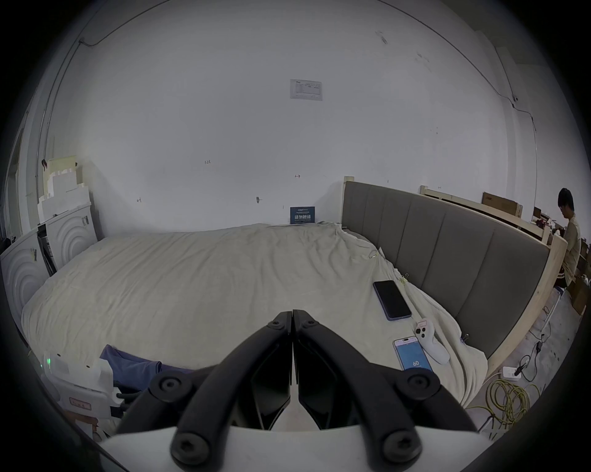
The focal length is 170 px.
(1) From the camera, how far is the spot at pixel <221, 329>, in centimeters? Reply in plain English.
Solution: The z-distance from the camera to the spot at pixel <221, 329> is 37.6 cm.
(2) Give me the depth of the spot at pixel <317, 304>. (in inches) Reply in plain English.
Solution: In this image, the depth of the spot at pixel <317, 304> is roughly 18.6 in.
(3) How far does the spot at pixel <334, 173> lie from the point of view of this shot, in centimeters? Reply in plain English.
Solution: Along the camera's viewing axis, the spot at pixel <334, 173> is 117.0 cm out.
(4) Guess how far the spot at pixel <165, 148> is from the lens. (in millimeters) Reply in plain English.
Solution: Along the camera's viewing axis, the spot at pixel <165, 148> is 906 mm out.
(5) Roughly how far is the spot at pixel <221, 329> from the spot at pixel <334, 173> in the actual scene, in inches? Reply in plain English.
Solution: The vector from the spot at pixel <221, 329> to the spot at pixel <334, 173> has a length of 45.0 in.
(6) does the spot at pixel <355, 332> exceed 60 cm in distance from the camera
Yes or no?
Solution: No
